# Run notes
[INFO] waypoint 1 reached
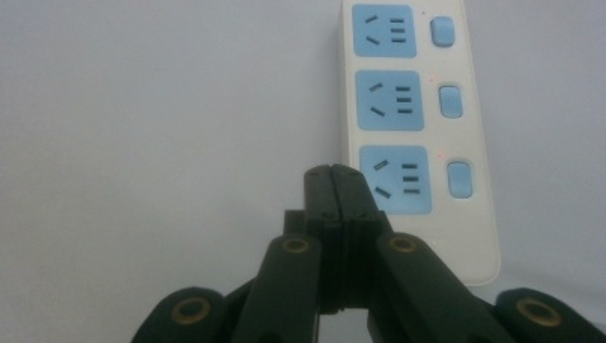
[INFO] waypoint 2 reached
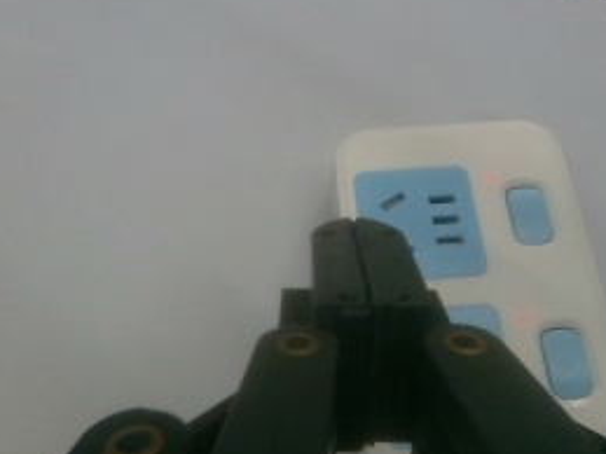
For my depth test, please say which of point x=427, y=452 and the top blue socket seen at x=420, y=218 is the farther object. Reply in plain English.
Farther: the top blue socket seen at x=420, y=218
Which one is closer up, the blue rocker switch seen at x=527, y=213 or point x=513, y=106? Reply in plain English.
The blue rocker switch seen at x=527, y=213 is in front.
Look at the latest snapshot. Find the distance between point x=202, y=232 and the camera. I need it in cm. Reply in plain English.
Roughly 17.5 centimetres.
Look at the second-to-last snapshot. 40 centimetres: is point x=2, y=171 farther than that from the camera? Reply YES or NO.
NO
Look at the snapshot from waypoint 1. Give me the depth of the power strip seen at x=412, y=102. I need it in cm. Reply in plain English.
The power strip seen at x=412, y=102 sits about 16.9 centimetres away.
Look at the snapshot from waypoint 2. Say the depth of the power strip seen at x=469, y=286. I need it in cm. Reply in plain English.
The power strip seen at x=469, y=286 sits about 13.9 centimetres away.
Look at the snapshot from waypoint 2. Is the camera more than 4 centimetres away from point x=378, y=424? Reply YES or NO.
YES
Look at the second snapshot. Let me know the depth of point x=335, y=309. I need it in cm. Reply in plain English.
I'd say 8.0 centimetres.
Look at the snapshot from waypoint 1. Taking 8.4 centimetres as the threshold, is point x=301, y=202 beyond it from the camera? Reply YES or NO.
YES
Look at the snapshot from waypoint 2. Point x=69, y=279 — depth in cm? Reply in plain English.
16.9 centimetres from the camera.
